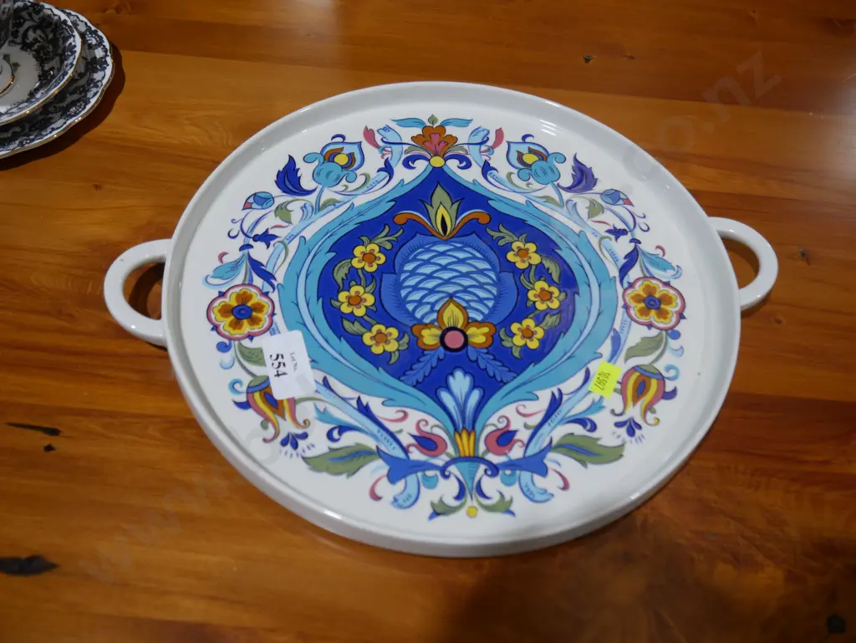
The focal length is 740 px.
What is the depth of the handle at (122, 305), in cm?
40.5
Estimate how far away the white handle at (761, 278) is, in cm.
44.0
